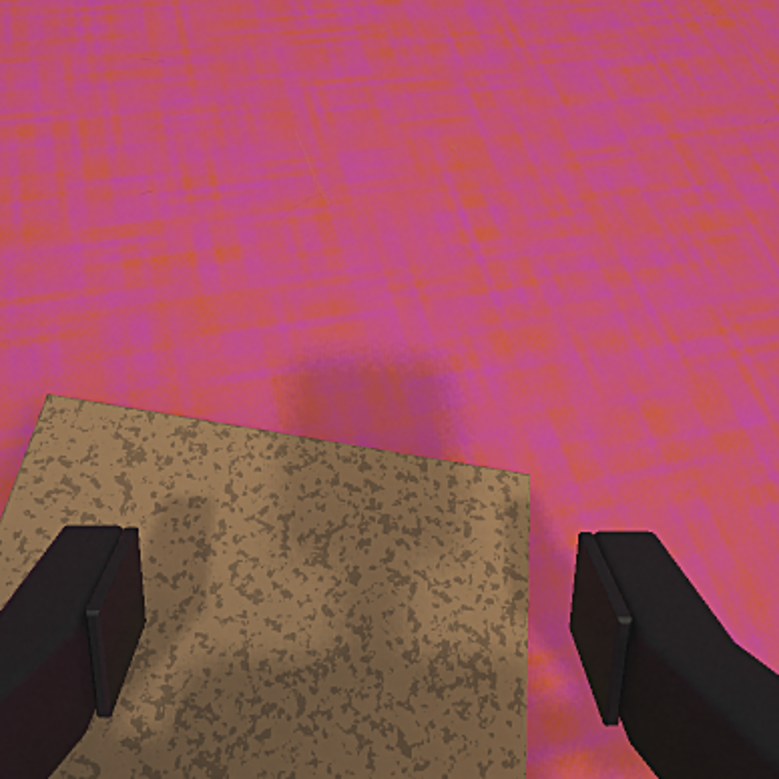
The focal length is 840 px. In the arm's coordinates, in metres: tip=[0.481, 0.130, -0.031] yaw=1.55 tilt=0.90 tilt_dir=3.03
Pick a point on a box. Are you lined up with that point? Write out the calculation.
Box: at (286, 611)
Going straight down, the gripper lands at: (322, 663)
Error right in the picture ≈ -0.008 m
Error up in the picture ≈ 0.011 m
Picture right, in the arm's axes = (cos(yaw), sin(yaw)) = (cos(1.55), sin(1.55)) = (0.021, 1.000)
Picture up, in the arm's axes = (-sin(yaw), cos(yaw)) = (-1.000, 0.021)
Move = error right * picture right + error up * picture up = -0.008 * (0.021, 1.000) + 0.011 * (-1.000, 0.021) = (-0.011, -0.008) m
Target = tip + move = (0.481, 0.130) + (-0.011, -0.008) = (0.470, 0.122) m
Length of the move = sqrt((-0.011)^2 + (-0.008)^2) = 0.014 m
Lined up (within 0.02 m)? 0.014 < 0.02, so yes
